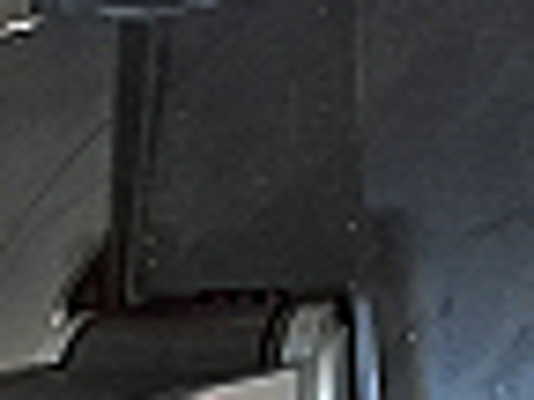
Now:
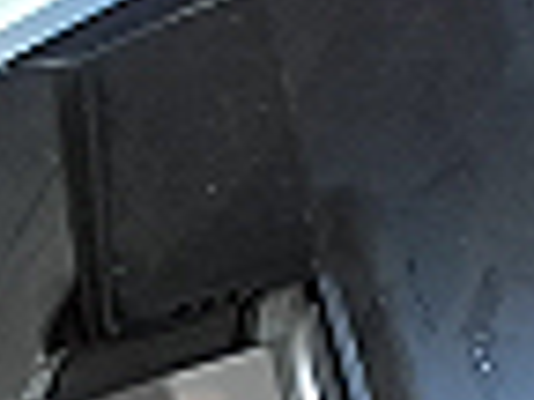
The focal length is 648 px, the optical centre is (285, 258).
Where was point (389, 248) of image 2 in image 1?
[429, 283]
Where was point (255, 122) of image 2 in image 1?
[317, 121]
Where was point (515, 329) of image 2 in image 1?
out of view
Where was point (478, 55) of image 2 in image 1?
out of view
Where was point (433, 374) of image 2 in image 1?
out of view
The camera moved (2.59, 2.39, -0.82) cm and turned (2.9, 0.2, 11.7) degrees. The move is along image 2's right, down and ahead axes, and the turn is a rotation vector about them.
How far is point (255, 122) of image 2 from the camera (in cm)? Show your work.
Same point in image 1: (317, 121)
Lens distortion: small
With the camera's turn undone = (317, 121) rotated by (-2.9, -0.2, -11.7) degrees = (290, 151)
Disparity in x = 290 − 255 = 35 px
Pixels from centre = 290 − 285 = 5 px
Depth = (focal length × move right − pixels from centre × move ahead) ÷ disparity = (648 × 2.59 − 5 × (-0.82)) ÷ 35 = (1678.32 − (-4.1)) ÷ 35 = 1682.42 ÷ 35 = 48.1 cm
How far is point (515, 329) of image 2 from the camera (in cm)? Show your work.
Same point in image 1: out of view, so can't triangulate
Depth by eye ≈ 37.8 cm
